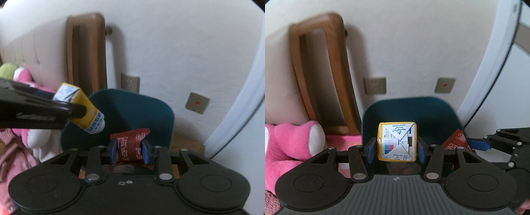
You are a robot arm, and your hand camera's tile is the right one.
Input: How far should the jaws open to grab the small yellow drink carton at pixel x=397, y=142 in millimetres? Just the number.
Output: 40
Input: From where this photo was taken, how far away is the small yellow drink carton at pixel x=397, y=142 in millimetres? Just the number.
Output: 121
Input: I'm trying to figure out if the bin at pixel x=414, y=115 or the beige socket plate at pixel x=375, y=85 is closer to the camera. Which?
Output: bin
